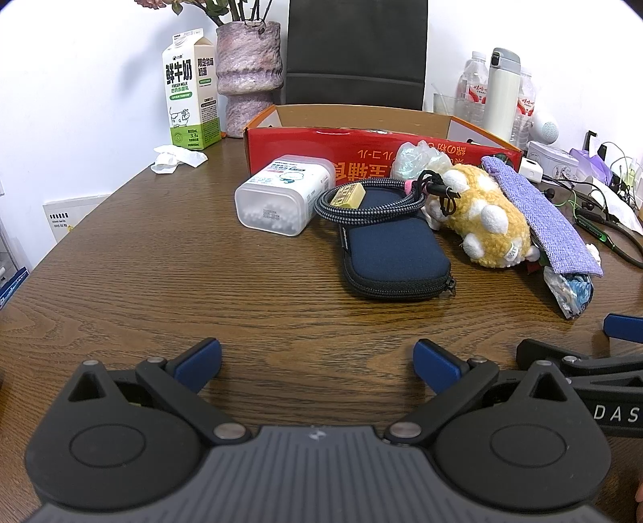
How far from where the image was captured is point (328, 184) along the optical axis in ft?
0.876

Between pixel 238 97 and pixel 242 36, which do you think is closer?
pixel 242 36

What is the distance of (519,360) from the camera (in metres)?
0.142

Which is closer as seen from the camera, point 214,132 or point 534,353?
point 534,353

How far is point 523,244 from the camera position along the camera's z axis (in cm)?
18.6

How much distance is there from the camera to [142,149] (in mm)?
653

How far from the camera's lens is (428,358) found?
120 mm

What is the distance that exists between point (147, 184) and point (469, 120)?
59.8cm

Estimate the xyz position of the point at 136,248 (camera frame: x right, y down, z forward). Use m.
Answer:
(-0.165, -0.020, 0.235)

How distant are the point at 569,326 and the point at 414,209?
0.154 meters

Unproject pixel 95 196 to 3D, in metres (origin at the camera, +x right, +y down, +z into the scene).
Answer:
(-0.709, -0.232, 0.733)

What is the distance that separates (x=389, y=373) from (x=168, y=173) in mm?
404

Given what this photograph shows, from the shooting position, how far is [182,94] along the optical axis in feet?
1.366

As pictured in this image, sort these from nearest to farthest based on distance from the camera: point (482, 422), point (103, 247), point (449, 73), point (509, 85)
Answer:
1. point (482, 422)
2. point (103, 247)
3. point (509, 85)
4. point (449, 73)

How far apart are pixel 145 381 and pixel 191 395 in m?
0.018

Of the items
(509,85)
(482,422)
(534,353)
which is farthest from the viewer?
(509,85)

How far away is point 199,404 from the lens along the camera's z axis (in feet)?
0.223

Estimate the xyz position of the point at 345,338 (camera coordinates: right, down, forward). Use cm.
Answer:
(1.5, 3.8, 16.5)

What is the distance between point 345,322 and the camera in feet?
0.573

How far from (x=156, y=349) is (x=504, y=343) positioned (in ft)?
0.690

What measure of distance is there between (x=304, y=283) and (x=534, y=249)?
0.180m

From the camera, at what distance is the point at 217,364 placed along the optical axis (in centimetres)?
13.5

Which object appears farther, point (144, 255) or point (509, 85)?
point (509, 85)
